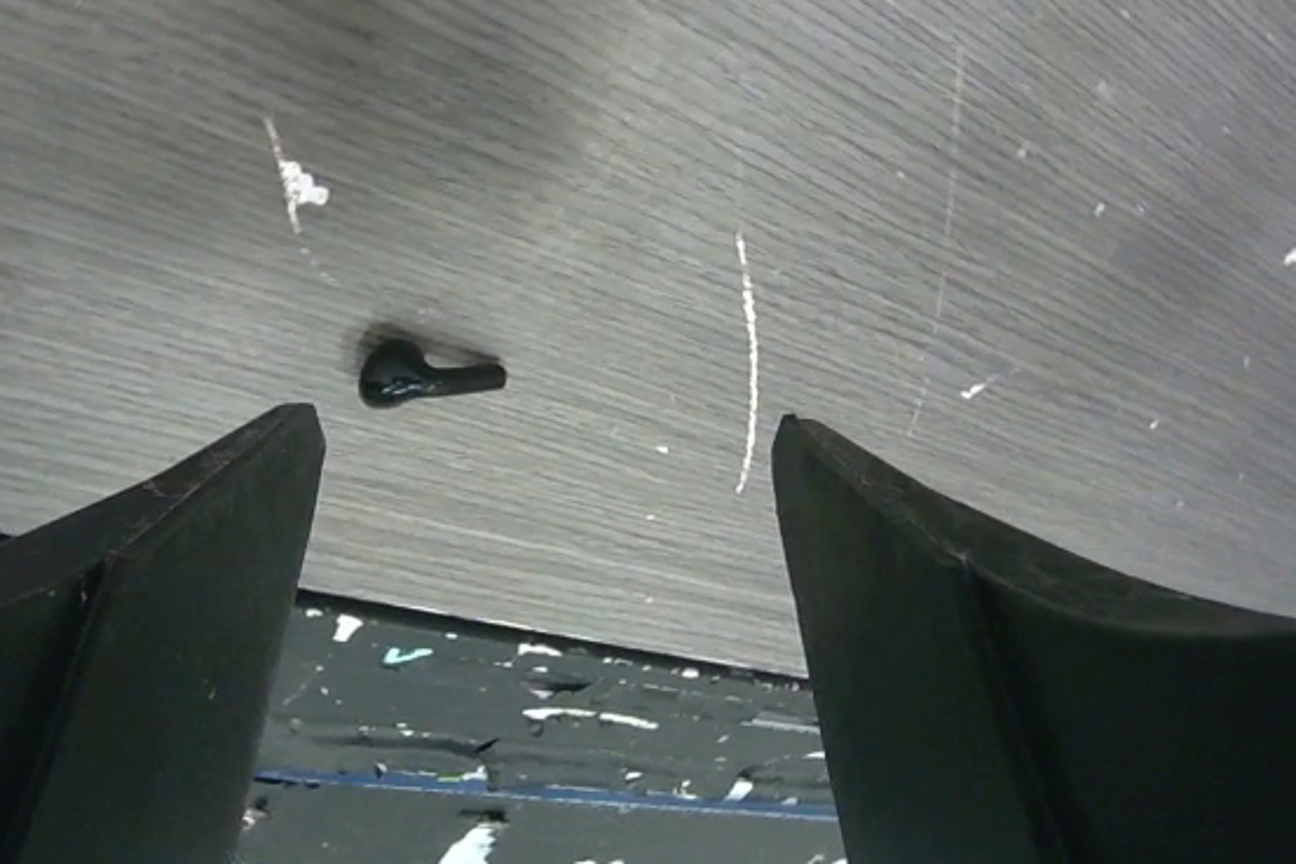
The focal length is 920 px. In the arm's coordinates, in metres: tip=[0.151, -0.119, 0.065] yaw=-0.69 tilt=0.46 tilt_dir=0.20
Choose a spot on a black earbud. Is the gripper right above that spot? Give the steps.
Black earbud: at (397, 375)
Going straight down, the gripper lands at: (467, 280)
Offset right in the image ≈ -0.017 m
Offset up in the image ≈ -0.018 m
Image right, in the arm's axes = (cos(yaw), sin(yaw)) = (cos(-0.69), sin(-0.69)) = (0.771, -0.637)
Image up, in the arm's axes = (-sin(yaw), cos(yaw)) = (0.637, 0.771)
Move = offset right × image right + offset up × image up = -0.017 × (0.771, -0.637) + (-0.018) × (0.637, 0.771) = (-0.025, -0.003) m
Target = tip + move = (0.151, -0.119) + (-0.025, -0.003) = (0.126, -0.122) m
Distance to move = √((-0.025)² + (-0.003)²) = 0.025 m
Lined up (within 0.02 m)? 0.025 ≥ 0.02, so no
